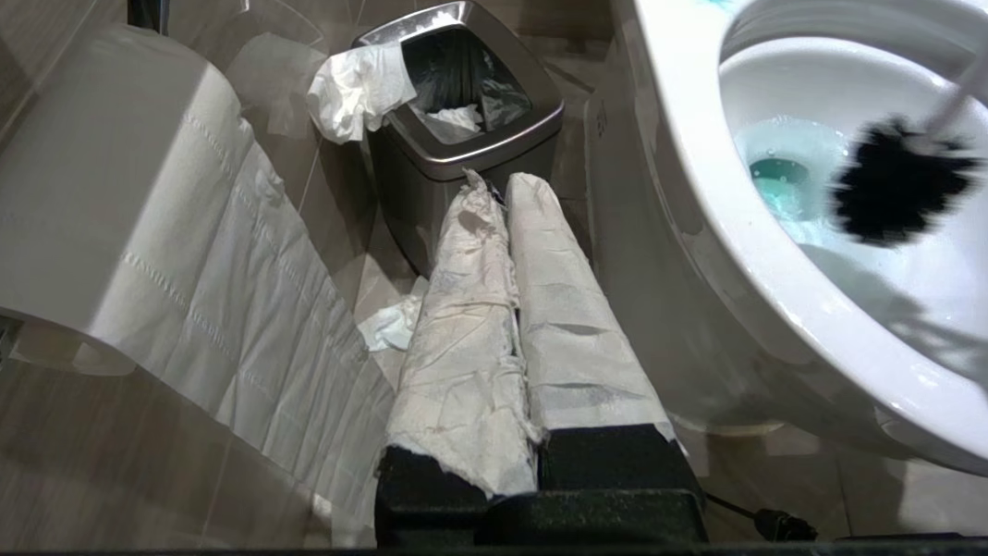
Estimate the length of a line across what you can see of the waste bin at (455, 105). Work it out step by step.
True span: about 22.1 cm
Edge pixels: (374, 172), (526, 49)
Apparent span = sqrt((526 - 374)^2 + (172 - 49)^2) = 196 px
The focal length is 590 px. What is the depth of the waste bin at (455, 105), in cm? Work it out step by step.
Distance = focal length * true span / apparent span = 590 * 22.1 / 196 = 66.5 cm
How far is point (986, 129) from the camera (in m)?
0.513
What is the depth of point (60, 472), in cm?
28.7
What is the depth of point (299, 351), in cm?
30.8
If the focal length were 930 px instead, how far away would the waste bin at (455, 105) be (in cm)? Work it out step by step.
Distance = focal length * true span / apparent span = 930 * 22.1 / 196 = 104.9 cm
